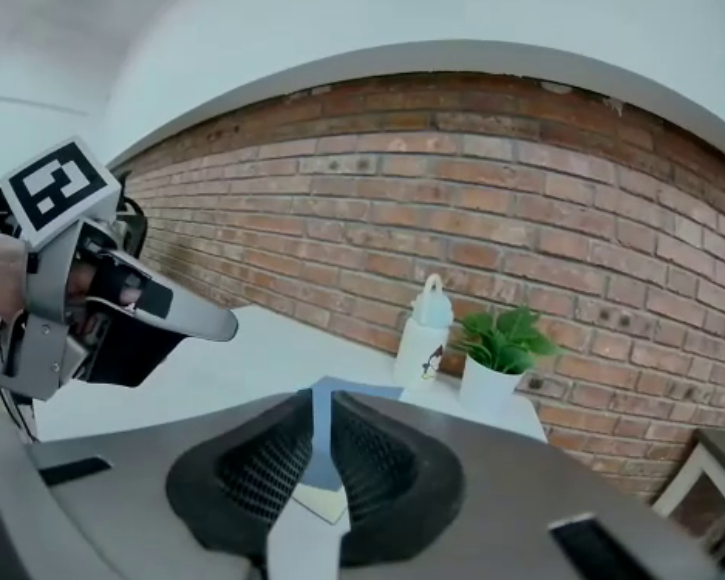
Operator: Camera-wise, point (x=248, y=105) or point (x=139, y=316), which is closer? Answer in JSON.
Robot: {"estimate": "point (x=139, y=316)"}
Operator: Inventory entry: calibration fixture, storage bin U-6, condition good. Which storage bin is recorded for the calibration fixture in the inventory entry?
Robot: The recorded storage bin is U-6.
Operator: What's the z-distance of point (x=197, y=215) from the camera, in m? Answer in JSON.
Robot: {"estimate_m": 0.826}
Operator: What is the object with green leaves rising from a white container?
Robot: A potted plant
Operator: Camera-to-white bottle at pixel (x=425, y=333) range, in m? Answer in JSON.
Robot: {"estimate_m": 0.435}
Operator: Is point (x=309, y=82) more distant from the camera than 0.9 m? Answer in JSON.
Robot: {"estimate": false}
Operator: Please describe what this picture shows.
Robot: A gripper is held over a white table on which a bottle and a potted plant stand before a brick wall, with another gripper device bearing a square black-and-white marker at the left.
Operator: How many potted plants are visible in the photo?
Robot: There is one potted plant.
